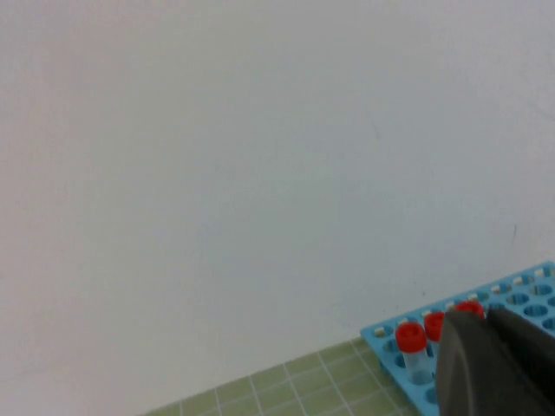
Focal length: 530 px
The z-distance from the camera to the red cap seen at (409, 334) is 22.2 inches.
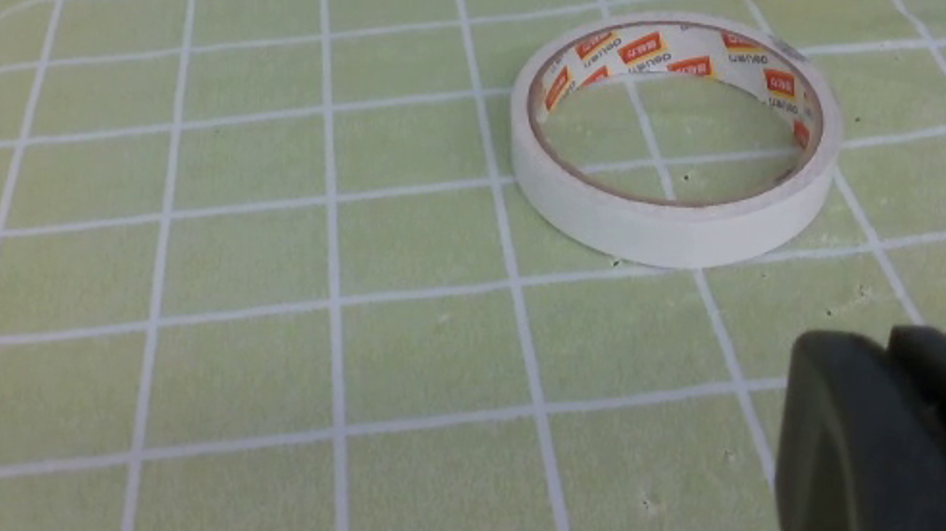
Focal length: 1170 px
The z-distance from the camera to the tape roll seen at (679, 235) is 12.2 inches.
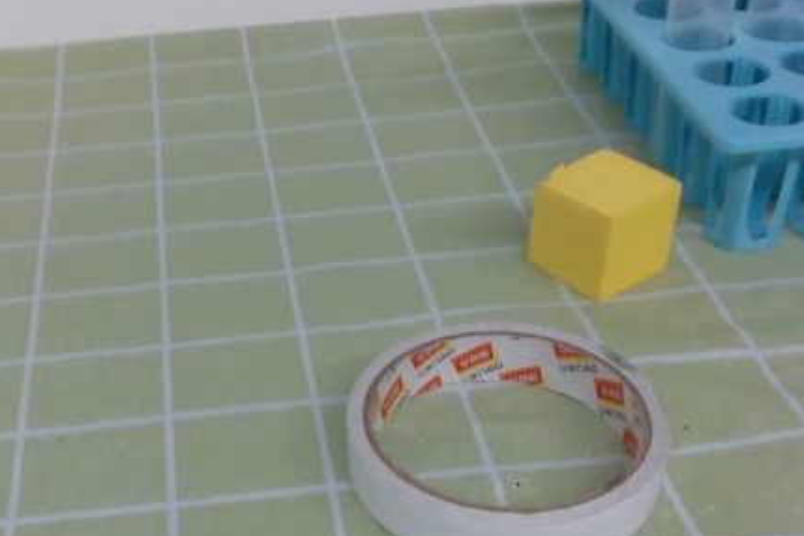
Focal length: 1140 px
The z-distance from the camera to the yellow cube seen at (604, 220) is 15.5 inches.
